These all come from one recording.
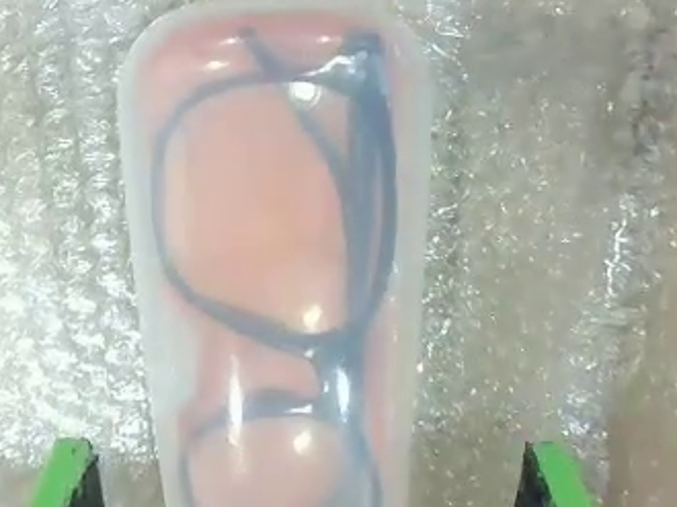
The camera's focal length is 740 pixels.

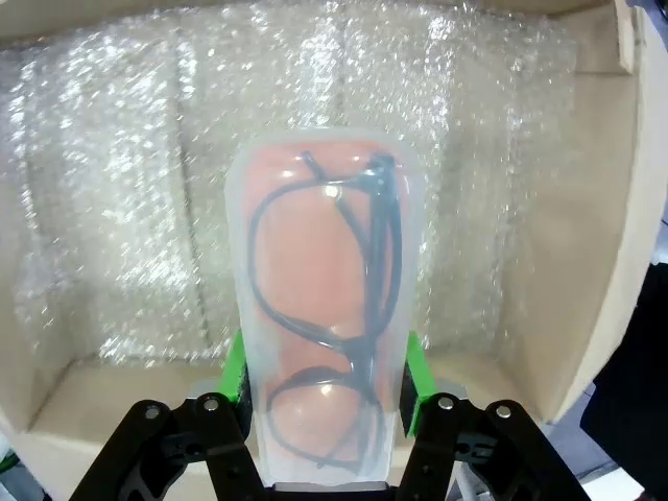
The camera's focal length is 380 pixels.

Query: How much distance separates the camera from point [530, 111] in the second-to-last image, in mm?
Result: 170 mm
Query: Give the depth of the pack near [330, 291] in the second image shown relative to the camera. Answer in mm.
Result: 114 mm
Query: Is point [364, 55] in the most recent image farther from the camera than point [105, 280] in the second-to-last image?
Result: Yes
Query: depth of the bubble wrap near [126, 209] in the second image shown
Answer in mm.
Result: 222 mm
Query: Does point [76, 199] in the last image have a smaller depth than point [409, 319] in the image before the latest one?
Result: No
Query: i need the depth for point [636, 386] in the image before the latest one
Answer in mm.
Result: 183 mm
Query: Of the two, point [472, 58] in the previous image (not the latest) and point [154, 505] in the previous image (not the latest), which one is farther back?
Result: Point [154, 505] in the previous image (not the latest)
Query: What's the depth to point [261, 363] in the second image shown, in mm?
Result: 122 mm
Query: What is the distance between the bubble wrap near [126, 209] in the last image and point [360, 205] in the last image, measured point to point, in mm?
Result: 184 mm
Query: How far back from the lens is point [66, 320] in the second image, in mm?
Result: 238 mm
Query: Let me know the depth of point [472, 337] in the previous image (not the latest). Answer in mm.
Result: 187 mm
